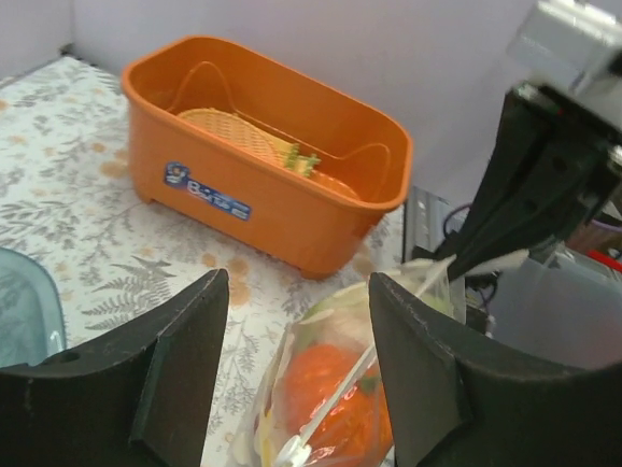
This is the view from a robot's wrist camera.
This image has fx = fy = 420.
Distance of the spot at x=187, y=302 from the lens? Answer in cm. 11
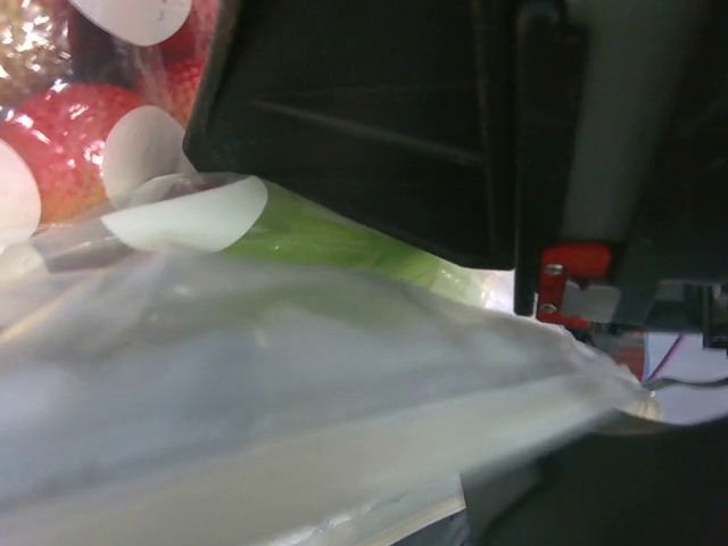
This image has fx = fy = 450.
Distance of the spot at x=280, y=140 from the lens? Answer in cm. 9
